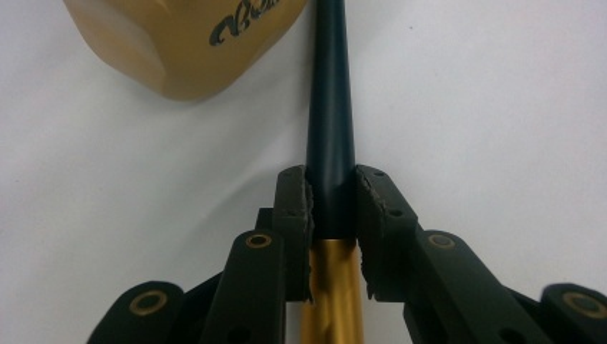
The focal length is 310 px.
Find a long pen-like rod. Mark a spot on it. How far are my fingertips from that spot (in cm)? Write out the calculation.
Where the fingertips would meet: pixel (330, 192), depth ≈ 11.4 cm
Long pen-like rod: pixel (329, 171), depth ≈ 8.5 cm
Forward = object depth - fingertip depth = 8.5 - 11.4 = -2.9 cm
Right of the fingertips ≈ -0.2 cm
Down from the fingertips ≈ -0.8 cm
Straight-line distance = √(forward² + right² + down²) = √((-2.9)² + (-0.2)² + (-0.8)²) = 3.0 cm
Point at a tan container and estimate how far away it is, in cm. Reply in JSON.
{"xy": [183, 45], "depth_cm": 8.2}
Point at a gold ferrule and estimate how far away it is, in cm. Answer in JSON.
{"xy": [331, 317], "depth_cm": 7.8}
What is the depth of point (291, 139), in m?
0.115
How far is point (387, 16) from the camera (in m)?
0.121
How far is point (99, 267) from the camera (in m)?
0.111
